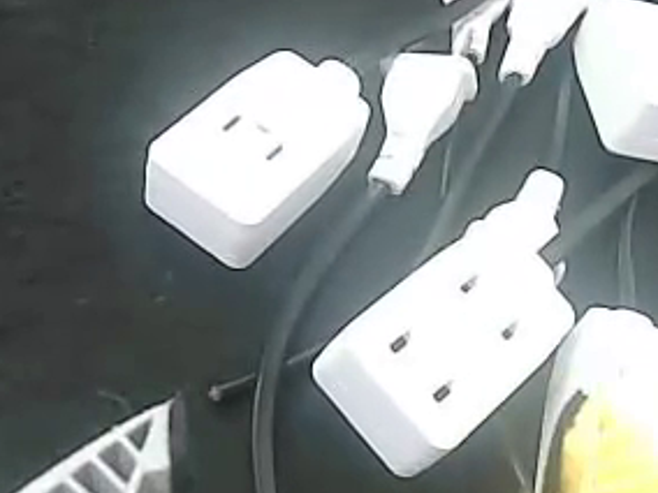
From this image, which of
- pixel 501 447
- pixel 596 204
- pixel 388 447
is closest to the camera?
pixel 388 447

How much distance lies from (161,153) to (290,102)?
0.111 feet

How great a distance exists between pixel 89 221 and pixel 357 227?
6.1 cm

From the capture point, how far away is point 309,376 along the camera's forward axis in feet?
0.724

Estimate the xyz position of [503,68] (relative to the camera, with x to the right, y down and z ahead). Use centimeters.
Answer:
(4.6, -4.7, 28.1)

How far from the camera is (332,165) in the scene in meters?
0.235

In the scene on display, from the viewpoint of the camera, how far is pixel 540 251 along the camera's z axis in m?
0.238

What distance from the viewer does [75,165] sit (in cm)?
23.7

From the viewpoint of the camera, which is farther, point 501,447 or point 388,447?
point 501,447

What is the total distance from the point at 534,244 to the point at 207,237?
0.074 metres

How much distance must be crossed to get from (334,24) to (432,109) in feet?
0.155

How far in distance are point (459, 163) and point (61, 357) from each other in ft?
0.360

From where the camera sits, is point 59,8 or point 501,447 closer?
point 501,447

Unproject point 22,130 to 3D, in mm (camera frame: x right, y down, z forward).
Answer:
(-70, -27, 240)

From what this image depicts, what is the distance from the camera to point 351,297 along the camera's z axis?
0.235 m

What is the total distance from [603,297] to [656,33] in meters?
0.079

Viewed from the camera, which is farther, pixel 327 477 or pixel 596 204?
pixel 596 204

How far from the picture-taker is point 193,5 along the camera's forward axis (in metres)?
0.279

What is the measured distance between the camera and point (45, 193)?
0.757 ft

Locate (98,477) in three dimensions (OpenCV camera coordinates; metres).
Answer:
(-0.024, 0.024, 0.109)

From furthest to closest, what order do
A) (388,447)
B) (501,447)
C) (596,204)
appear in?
(596,204), (501,447), (388,447)

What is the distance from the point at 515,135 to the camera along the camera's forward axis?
0.277 m

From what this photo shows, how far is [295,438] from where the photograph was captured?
0.212m
